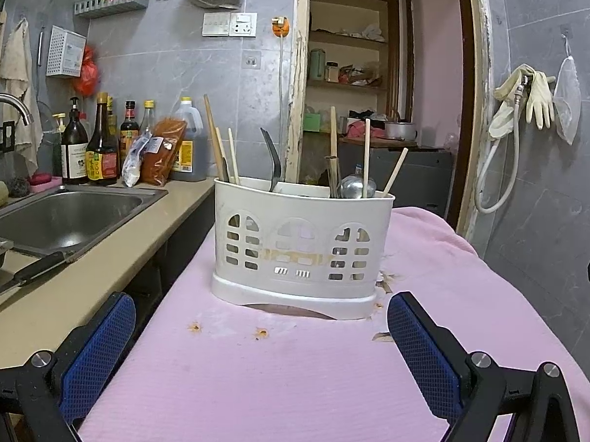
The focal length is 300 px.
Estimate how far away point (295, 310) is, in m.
0.299
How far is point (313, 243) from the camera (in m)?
0.275
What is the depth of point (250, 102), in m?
0.891
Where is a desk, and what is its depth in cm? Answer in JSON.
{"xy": [100, 261], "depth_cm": 36.5}
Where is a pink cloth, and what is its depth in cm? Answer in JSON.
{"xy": [256, 407], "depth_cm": 18.3}
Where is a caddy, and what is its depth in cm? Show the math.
Location: (302, 244)
Opposite edges: (214, 213), (385, 244)
Apparent span = √((385 − 214)² + (244 − 213)²) = 174 px
Physical span ≈ 17.5 cm
Depth = focal length × physical span / apparent span = 300 × 17.5 / 174 = 30.2 cm
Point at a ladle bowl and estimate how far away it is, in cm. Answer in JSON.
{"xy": [349, 187], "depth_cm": 31.4}
